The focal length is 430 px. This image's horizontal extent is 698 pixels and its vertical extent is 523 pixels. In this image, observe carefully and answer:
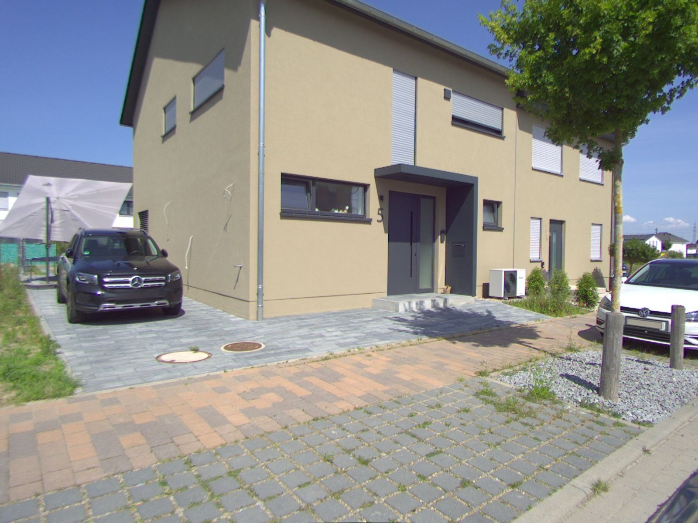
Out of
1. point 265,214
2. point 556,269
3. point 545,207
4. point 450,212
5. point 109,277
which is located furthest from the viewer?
point 545,207

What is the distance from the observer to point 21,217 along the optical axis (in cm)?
1305

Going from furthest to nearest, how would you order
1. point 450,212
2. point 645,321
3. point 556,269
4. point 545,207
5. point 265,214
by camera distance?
point 545,207, point 556,269, point 450,212, point 265,214, point 645,321

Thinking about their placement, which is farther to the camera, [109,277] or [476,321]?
[476,321]

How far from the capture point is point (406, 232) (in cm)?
1058

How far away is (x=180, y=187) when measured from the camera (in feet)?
38.8

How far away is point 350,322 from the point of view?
7872 millimetres

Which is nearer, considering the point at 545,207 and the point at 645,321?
the point at 645,321

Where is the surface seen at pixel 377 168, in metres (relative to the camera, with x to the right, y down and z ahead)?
(0.65, -2.02, 9.69)

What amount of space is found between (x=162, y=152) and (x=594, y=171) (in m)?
15.2

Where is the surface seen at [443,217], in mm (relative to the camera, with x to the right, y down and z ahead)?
(2441, -1096, 11148)

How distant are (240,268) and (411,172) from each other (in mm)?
4122

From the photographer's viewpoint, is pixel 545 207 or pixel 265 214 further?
pixel 545 207

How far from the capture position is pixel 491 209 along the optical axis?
12.9 meters

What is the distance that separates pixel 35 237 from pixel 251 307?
892 centimetres

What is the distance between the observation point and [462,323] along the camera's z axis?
27.4ft

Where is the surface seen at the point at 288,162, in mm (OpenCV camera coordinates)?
(-1179, -1857, 8494)

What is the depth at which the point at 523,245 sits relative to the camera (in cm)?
1333

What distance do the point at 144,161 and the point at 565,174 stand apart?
1473cm

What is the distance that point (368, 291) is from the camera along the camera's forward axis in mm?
9779

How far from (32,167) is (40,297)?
1370 inches

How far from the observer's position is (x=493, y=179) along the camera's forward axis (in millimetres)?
12332

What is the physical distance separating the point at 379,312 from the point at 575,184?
10.3 meters
